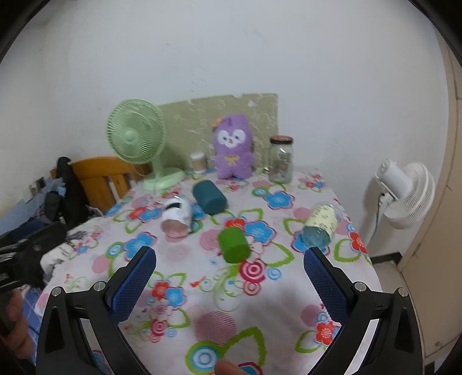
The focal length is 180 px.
1. Turn this picture through a half turn: is the green fan then on the left or right of it?
right
2. If you scanned the image starting at its left edge, which would you reach last, the purple plush toy or the green fan?
the purple plush toy
